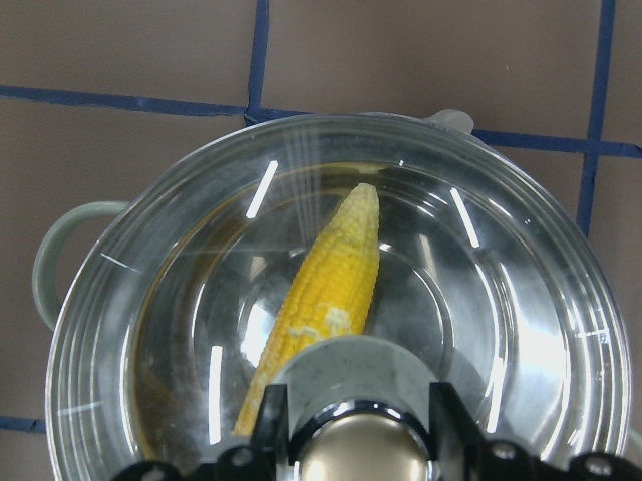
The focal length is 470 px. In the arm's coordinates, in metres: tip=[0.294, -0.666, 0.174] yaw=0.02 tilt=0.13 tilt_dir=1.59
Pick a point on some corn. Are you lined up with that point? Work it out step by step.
Corn: pixel (326, 305)
Where the gripper would land: (357, 408)
Error right in the picture ≈ -0.009 m
Error up in the picture ≈ 0.027 m
Picture right, in the arm's axes = (cos(yaw), sin(yaw)) = (cos(0.02), sin(0.02)) = (1.000, 0.020)
Picture up, in the arm's axes = (-sin(yaw), cos(yaw)) = (-0.020, 1.000)
Move = error right × picture right + error up × picture up = -0.009 × (1.000, 0.020) + 0.027 × (-0.020, 1.000) = (-0.010, 0.027) m
New position = tip + move = (0.294, -0.666) + (-0.010, 0.027) = (0.284, -0.639) m
Length of the move = √((-0.010)² + 0.027²) = 0.029 m
Lined up (within 0.02 m)? 0.029 ≥ 0.02, so no
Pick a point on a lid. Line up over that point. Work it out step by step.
Lid: pixel (492, 290)
Where the gripper would land: (357, 408)
Error right in the picture ≈ 0.087 m
Error up in the picture ≈ 0.030 m
Picture right, in the arm's axes = (cos(yaw), sin(yaw)) = (cos(0.02), sin(0.02)) = (1.000, 0.020)
Picture up, in the arm's axes = (-sin(yaw), cos(yaw)) = (-0.020, 1.000)
Move = error right × picture right + error up × picture up = 0.087 × (1.000, 0.020) + 0.030 × (-0.020, 1.000) = (0.086, 0.032) m
New position = tip + move = (0.294, -0.666) + (0.086, 0.032) = (0.380, -0.634) m
Length of the move = √(0.086² + 0.032²) = 0.092 m
Already lined up (within 0.02 m)? 0.092 ≥ 0.02, so no
